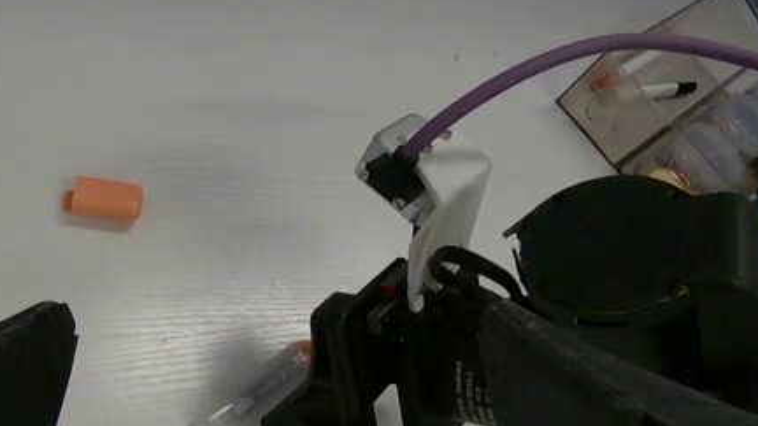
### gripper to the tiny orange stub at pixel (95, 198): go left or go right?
left

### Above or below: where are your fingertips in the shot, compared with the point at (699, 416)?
above

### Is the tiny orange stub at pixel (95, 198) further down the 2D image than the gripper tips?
no

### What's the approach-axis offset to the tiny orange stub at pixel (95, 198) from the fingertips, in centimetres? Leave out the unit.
18.6

